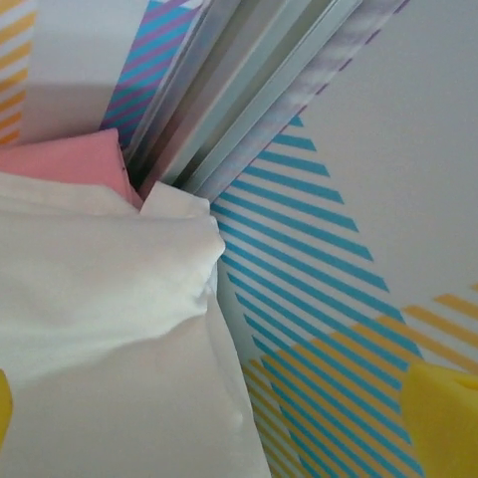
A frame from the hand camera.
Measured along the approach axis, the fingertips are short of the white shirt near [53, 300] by 65 millimeters.
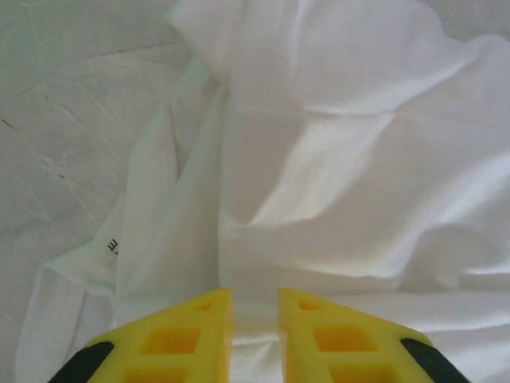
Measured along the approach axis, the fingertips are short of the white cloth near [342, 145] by 38 millimeters.
